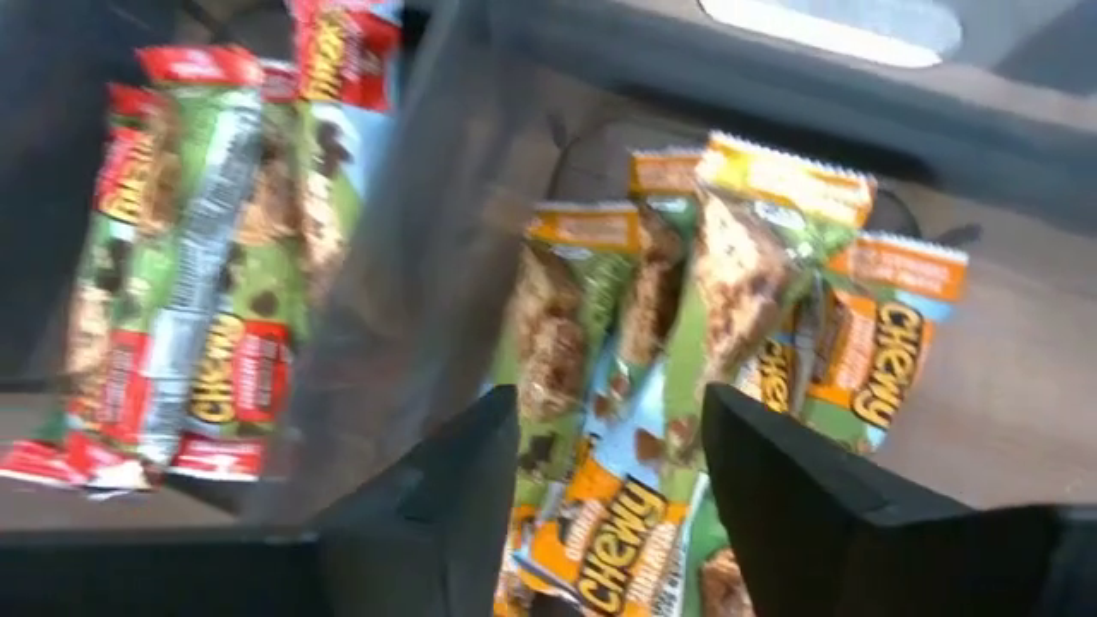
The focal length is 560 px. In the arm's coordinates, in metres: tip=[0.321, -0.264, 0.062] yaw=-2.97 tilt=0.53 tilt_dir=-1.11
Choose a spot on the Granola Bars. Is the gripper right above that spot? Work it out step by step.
Granola Bars: at (755, 275)
Where the gripper would land: (617, 402)
Gap right in the picture ≈ 0.032 m
Gap up in the picture ≈ 0.029 m
Picture right, in the arm's axes = (cos(yaw), sin(yaw)) = (cos(-2.97), sin(-2.97)) = (-0.985, -0.171)
Picture up, in the arm's axes = (-sin(yaw), cos(yaw)) = (0.171, -0.985)
Move = gap right · picture right + gap up · picture up = 0.032 · (-0.985, -0.171) + 0.029 · (0.171, -0.985) = (-0.027, -0.034) m
Target = tip + move = (0.321, -0.264) + (-0.027, -0.034) = (0.294, -0.298) m
Distance to move = √((-0.027)² + (-0.034)²) = 0.043 m
Lined up (within 0.02 m)? 0.043 ≥ 0.02, so no
